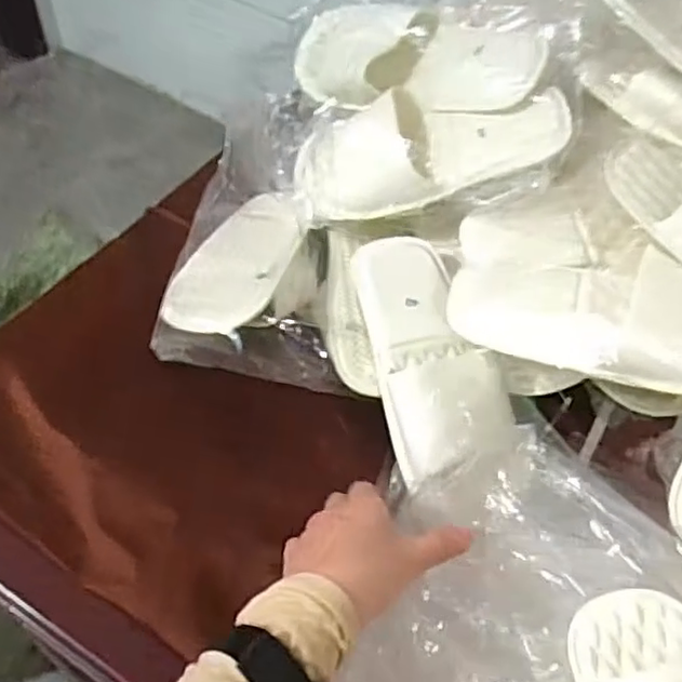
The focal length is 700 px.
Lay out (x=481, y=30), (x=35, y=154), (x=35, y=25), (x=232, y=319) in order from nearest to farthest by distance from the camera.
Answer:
1. (x=232, y=319)
2. (x=481, y=30)
3. (x=35, y=154)
4. (x=35, y=25)

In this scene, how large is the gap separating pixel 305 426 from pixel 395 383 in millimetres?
76

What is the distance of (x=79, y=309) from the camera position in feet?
1.881

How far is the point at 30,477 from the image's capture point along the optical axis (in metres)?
0.505

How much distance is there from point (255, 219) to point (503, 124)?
0.233 metres

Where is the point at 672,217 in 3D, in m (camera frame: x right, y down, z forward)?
(0.220, -0.082, 0.463)

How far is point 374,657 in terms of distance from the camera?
40.7cm

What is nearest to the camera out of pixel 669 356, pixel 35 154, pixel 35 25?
pixel 669 356

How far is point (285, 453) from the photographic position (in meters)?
0.515

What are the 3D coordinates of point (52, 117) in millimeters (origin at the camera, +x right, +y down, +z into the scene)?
(-858, -665, 2064)

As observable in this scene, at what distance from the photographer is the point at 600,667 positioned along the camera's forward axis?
429 mm

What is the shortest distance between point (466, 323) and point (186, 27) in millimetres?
1811

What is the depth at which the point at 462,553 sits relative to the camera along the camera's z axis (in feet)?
1.427

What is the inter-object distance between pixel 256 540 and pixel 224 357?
133 millimetres

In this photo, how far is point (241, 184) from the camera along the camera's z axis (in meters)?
0.677

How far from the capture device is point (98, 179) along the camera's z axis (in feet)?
6.186

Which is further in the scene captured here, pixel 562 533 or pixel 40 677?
pixel 40 677

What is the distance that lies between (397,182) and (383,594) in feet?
1.066

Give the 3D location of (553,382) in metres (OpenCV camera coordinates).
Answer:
(0.173, 0.033, 0.566)

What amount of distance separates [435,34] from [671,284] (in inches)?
12.33

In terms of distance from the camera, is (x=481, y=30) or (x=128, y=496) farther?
(x=481, y=30)

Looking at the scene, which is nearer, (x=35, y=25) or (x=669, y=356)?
(x=669, y=356)

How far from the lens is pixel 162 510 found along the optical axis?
489 mm
